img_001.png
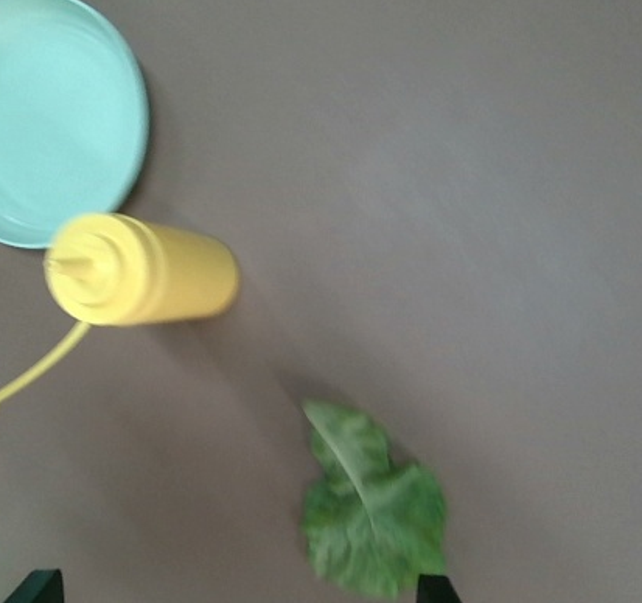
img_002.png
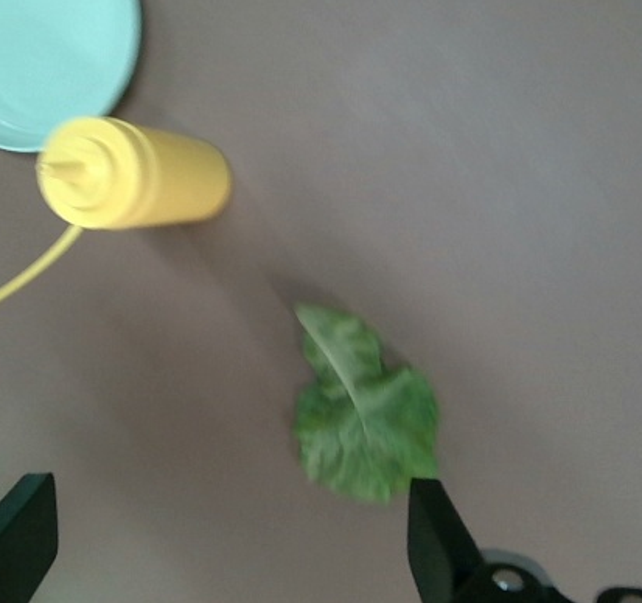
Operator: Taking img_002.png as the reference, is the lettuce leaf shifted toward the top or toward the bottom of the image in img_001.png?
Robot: toward the bottom
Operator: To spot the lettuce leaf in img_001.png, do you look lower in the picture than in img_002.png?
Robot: yes
